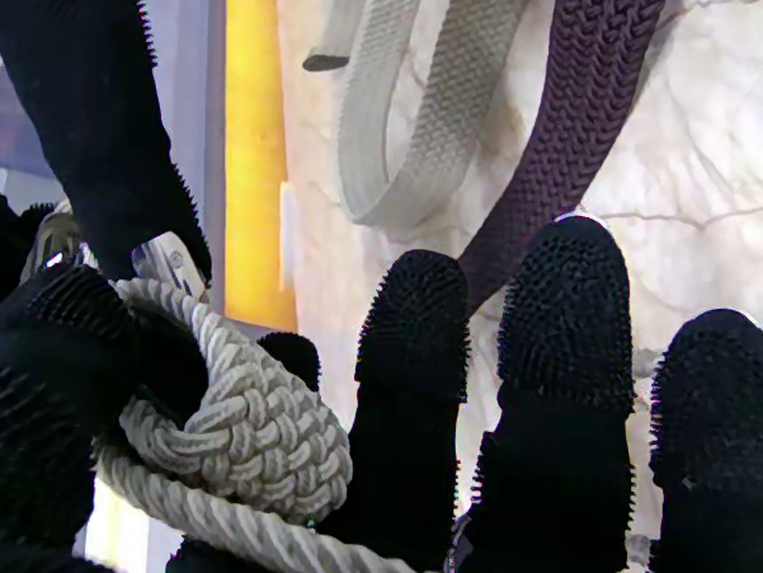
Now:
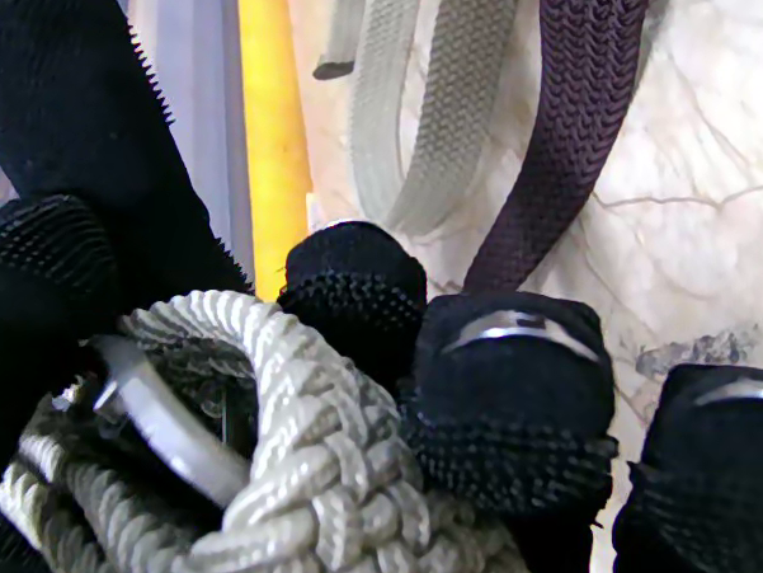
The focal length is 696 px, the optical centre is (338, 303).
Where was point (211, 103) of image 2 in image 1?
[192, 82]
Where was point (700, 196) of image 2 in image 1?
[683, 215]
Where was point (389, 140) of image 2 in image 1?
[375, 136]
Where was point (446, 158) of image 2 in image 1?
[436, 159]
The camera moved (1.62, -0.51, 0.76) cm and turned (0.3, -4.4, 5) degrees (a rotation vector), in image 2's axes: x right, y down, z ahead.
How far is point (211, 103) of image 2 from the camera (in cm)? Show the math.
Match in image 1: (192, 82)
Lens distortion: small
With the camera's turn undone = (192, 82) rotated by (-0.3, 4.4, -5) degrees = (229, 100)
Parallax in x = 229 − 211 = 18 px
Pixels from centre = 229 − 338 = -109 px
Depth = (focal length × move right − pixels from centre × move ahead) ÷ parallax = (696 × 1.62 − (-109) × 0.76) ÷ 18 = (1127.52 − (-82.84)) ÷ 18 = 1210.36 ÷ 18 = 67.2 cm
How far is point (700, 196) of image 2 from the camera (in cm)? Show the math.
Match in image 1: (683, 215)
Lens distortion: small
With the camera's turn undone = (683, 215) rotated by (-0.3, 4.4, -5) degrees = (743, 182)
Parallax in x = 743 − 700 = 43 px
Pixels from centre = 743 − 338 = 405 px
Depth = (focal length × move right − pixels from centre × move ahead) ÷ parallax = (696 × 1.62 − 405 × 0.76) ÷ 43 = (1127.52 − 307.8) ÷ 43 = 819.72 ÷ 43 = 19.1 cm
